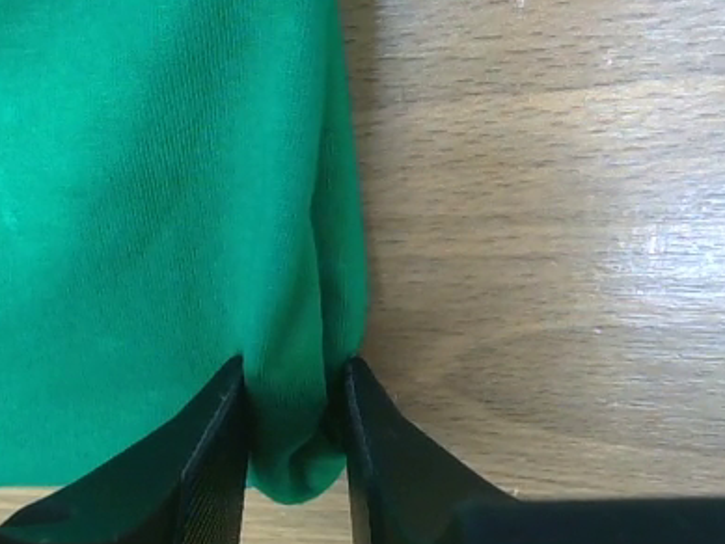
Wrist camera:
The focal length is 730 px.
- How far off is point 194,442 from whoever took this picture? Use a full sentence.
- From where the picture was taken, point 194,442 is about 9.8 cm away.
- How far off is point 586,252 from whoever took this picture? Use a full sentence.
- From where the picture was taken, point 586,252 is about 13.4 cm away.
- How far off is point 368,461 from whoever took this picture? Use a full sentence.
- From where the picture was taken, point 368,461 is about 9.2 cm away.
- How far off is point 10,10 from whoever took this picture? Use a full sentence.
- From where the picture was taken, point 10,10 is about 12.9 cm away.
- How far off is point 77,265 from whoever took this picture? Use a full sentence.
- From where the picture was taken, point 77,265 is about 14.7 cm away.
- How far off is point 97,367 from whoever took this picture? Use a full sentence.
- From where the picture was taken, point 97,367 is about 15.7 cm away.
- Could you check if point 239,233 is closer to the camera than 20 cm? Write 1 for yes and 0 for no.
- 1
